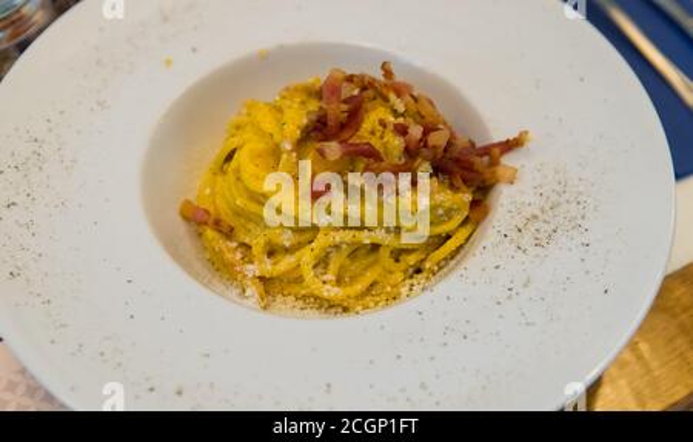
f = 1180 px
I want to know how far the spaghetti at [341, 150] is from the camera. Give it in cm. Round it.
47 centimetres

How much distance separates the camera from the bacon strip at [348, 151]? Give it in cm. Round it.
47 centimetres

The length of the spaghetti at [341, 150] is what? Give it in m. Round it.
0.14 metres

